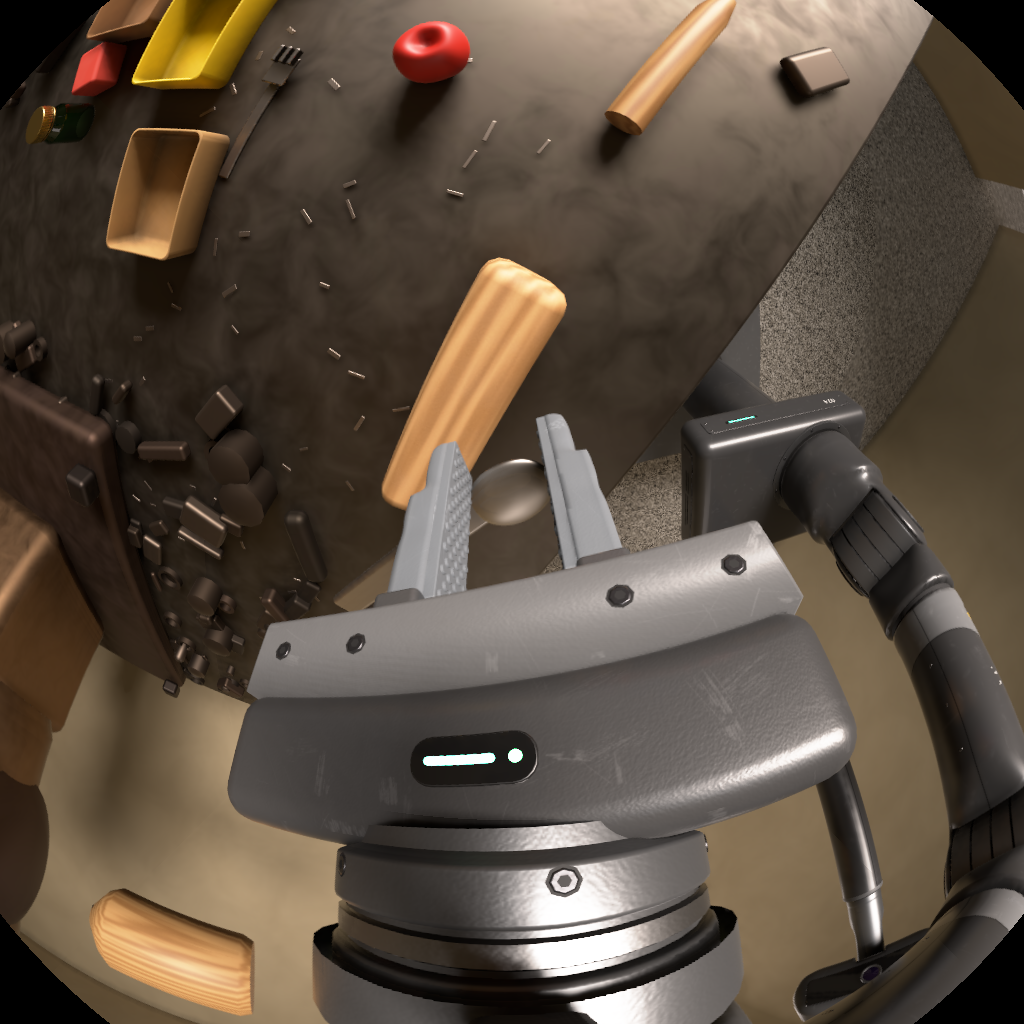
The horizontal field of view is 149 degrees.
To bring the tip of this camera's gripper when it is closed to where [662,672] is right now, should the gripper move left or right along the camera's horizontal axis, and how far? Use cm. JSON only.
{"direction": "right", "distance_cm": 2.5}

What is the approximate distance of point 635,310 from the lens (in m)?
0.33

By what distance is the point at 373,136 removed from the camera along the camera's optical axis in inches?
8.31

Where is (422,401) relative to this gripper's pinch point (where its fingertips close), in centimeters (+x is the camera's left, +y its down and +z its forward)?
(7.2, -6.9, 16.4)

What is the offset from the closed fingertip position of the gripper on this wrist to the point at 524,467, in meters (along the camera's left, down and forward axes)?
(-0.008, 0.008, -0.009)

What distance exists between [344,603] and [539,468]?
0.14 m

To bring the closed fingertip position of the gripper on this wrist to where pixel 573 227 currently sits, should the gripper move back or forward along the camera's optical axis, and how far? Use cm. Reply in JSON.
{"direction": "forward", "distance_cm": 12.8}

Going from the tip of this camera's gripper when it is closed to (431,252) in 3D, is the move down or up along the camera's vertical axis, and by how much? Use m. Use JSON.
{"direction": "up", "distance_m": 0.206}

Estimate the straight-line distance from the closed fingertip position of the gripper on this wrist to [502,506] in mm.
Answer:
22

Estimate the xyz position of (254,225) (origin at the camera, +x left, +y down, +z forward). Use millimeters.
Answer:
(245, -273, 245)

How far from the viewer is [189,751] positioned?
1.36m

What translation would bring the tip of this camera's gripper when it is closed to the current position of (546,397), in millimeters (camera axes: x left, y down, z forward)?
(-39, -94, 239)

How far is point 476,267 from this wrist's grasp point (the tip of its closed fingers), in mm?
247

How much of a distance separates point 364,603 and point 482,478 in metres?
0.11

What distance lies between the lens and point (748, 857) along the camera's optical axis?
111.5cm

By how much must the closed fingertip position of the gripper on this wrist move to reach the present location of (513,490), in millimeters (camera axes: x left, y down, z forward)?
(-4, 16, -4)

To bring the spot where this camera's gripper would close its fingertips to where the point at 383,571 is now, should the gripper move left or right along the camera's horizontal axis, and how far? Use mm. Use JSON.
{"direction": "left", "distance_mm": 61}

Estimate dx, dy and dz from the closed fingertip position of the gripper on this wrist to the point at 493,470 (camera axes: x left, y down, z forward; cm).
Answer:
(0.3, 0.9, -0.7)

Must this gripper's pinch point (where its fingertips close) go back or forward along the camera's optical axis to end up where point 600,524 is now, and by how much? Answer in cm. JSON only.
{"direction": "back", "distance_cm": 6.0}
